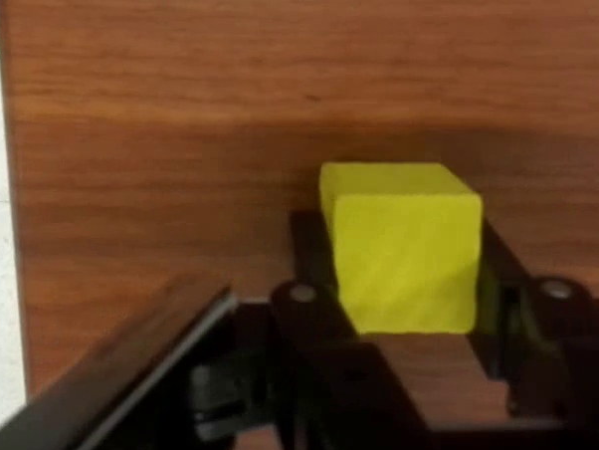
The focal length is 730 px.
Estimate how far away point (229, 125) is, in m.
0.17
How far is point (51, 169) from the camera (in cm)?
17.1
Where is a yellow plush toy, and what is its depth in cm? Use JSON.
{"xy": [407, 262], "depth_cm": 14.3}
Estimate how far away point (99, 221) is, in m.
0.17
